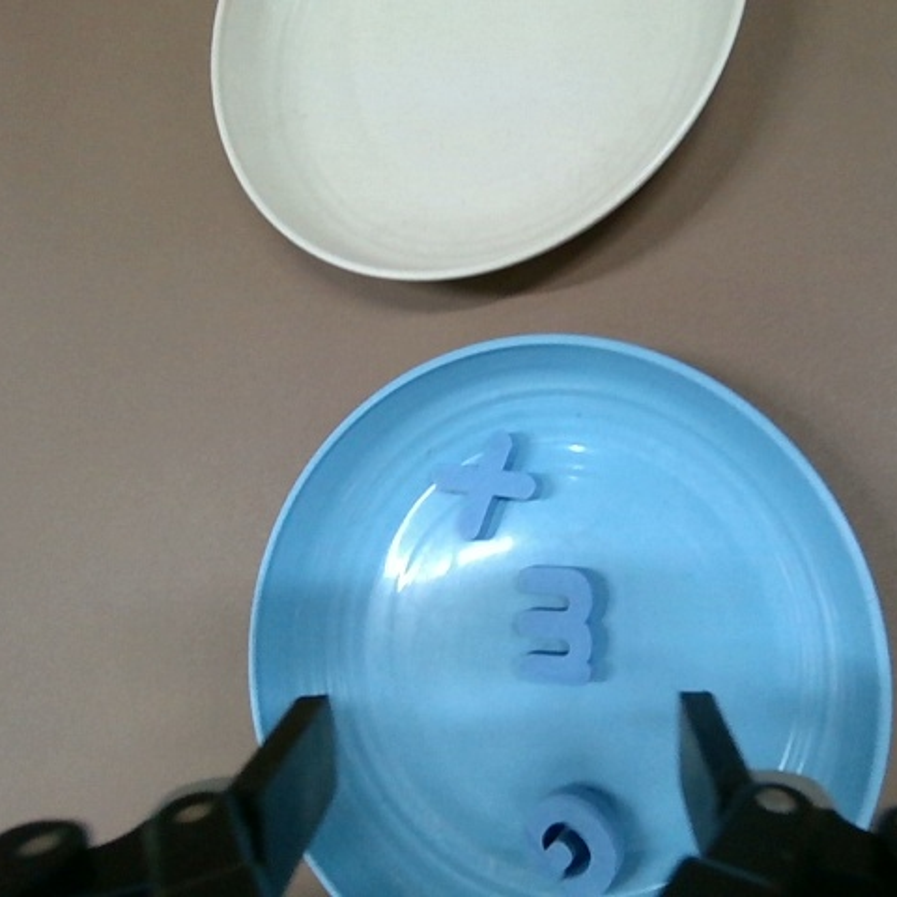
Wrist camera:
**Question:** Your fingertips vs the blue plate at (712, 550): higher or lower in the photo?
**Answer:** Lower.

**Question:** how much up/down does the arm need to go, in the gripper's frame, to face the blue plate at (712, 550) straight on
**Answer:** 2.4 centimetres up.

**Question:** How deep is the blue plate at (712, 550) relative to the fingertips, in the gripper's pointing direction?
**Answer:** 5.3 centimetres.

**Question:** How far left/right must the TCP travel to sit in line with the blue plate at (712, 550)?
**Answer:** 5.8 centimetres right.

